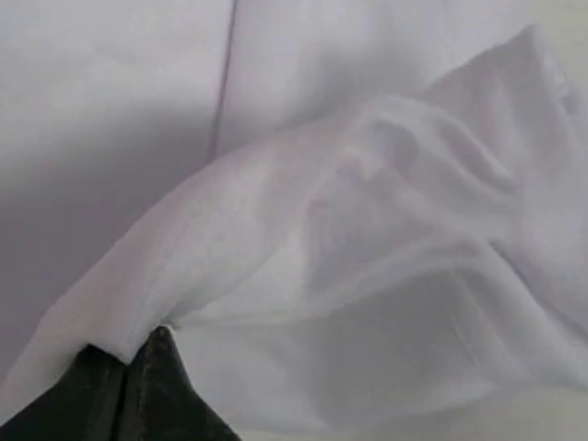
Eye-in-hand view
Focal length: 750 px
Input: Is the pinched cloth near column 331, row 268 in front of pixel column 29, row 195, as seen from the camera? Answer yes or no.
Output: yes
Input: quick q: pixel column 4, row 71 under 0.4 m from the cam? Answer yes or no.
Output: yes
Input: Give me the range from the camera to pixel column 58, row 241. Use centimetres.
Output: 22.6 cm from the camera.
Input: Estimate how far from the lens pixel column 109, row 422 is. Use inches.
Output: Close to 3.6 in.
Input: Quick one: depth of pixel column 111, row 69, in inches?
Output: 8.7 in, roughly.
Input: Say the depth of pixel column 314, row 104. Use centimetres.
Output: The camera is 26.3 cm from pixel column 314, row 104.
